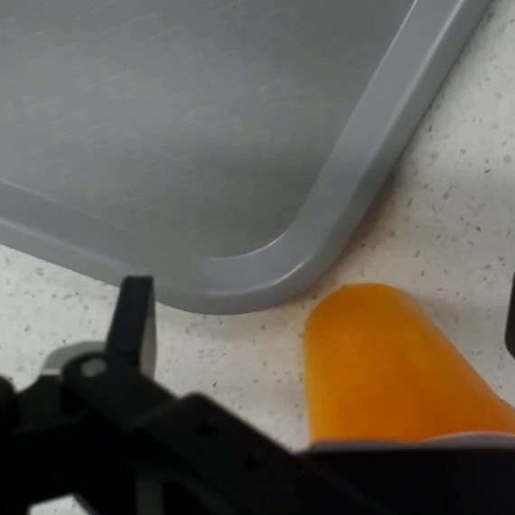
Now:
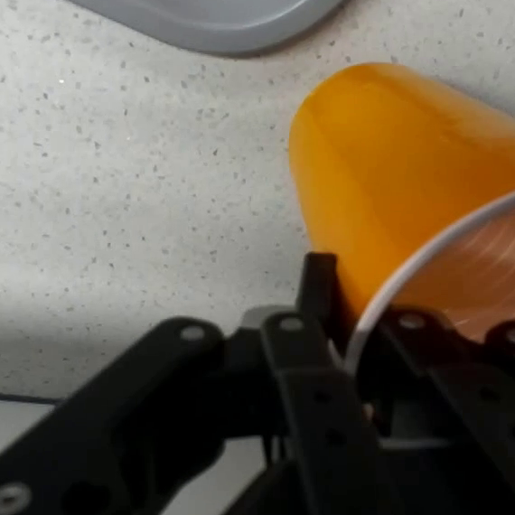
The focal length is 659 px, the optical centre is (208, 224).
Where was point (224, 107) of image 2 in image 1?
[223, 348]
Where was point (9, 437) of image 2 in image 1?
out of view
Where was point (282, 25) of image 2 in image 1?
[273, 292]
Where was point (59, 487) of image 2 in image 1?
on the gripper
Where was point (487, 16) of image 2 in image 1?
[445, 276]
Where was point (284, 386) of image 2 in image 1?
on the gripper
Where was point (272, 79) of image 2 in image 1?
[265, 326]
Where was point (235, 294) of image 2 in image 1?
hidden
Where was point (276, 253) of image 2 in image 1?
hidden
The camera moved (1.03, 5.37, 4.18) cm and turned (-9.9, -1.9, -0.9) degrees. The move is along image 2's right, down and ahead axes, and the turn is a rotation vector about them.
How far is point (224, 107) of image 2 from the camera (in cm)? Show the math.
In image 1: (223, 348)
Lens distortion: small
Corrected for the turn = (223, 348) rotated by (9.9, 1.9, 0.9) degrees = (243, 233)
Disparity in y = 233 - 107 = 126 px
Pixels from centre = 233 - 224 = 9 px
Depth = (focal length * move down - pixels from centre * move ahead) / disparity = (659 * 5.37 - 9 * 4.18) / 126 = (3538.83 - 37.62) / 126 = 3501.21 / 126 = 27.8 cm
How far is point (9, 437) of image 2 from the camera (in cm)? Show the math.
In image 1: out of view, so can't triangulate
Depth by eye ~ 35.8 cm
